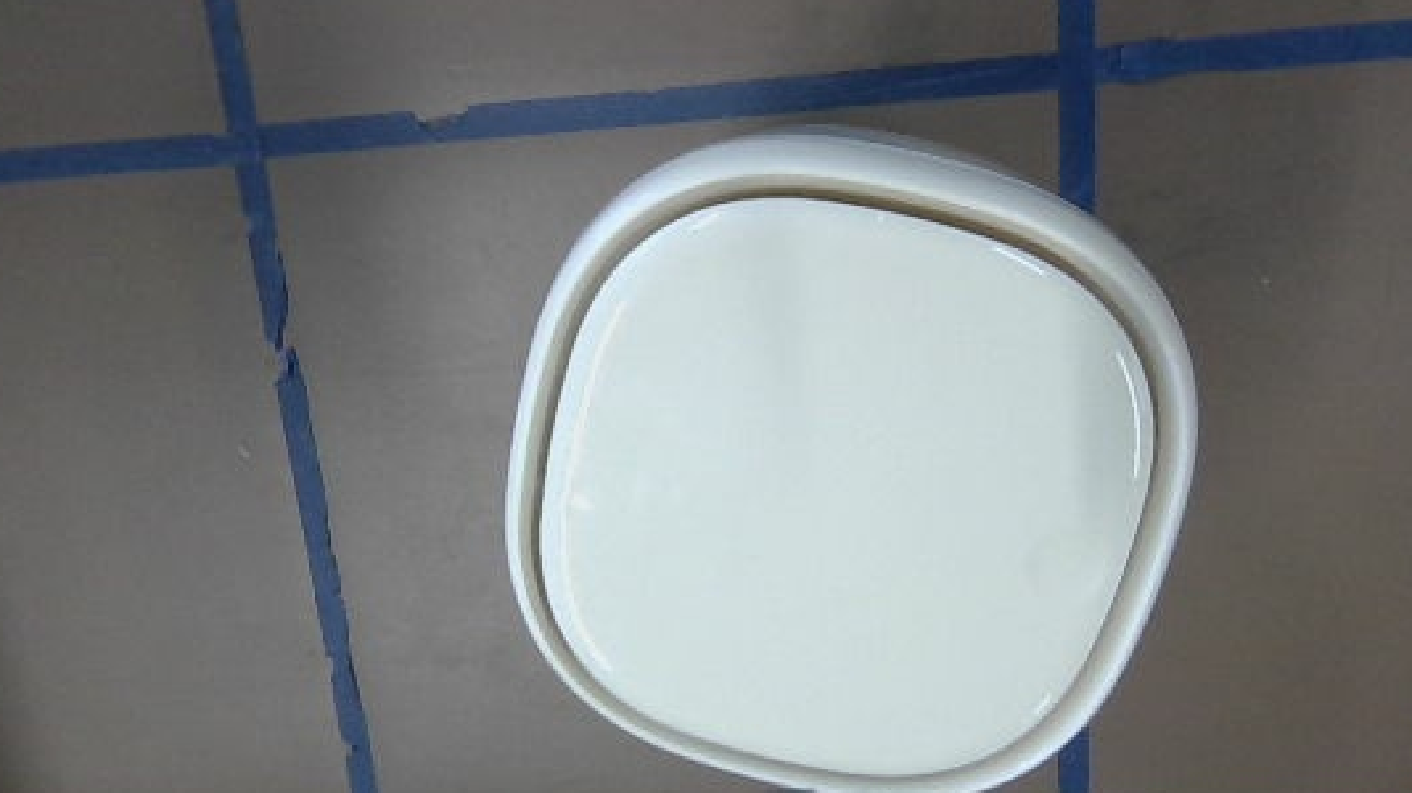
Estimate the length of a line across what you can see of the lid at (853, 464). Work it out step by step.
True size ≈ 12.9 cm
Edges: (524, 382), (1170, 543)
Size in the image = √((1170 − 524)² + (543 − 382)²) = 666 px
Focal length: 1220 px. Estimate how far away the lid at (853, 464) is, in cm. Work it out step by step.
Distance = focal length × true size / size in the image = 1220 × 12.9 / 666 = 23.6 cm
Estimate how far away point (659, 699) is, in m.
0.252
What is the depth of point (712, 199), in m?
0.220
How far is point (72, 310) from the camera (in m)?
0.390
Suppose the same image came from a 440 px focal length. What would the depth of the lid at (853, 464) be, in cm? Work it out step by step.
Distance = focal length × true size / size in the image = 440 × 12.9 / 666 = 8.5 cm
